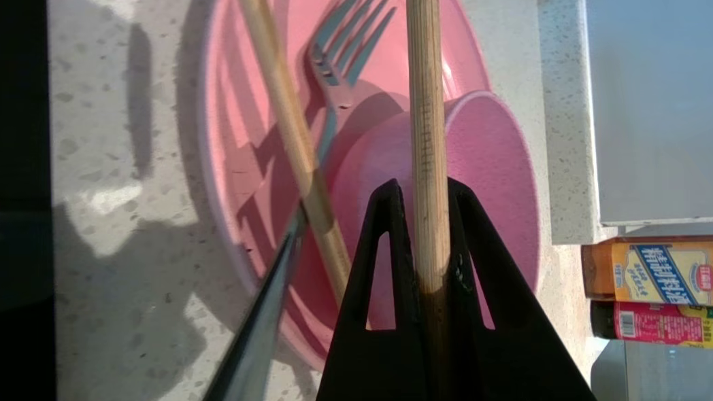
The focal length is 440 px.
At which pixel can you see a pink plate, and how far away, in millimeters?
=> x=242, y=94, 147 millimetres
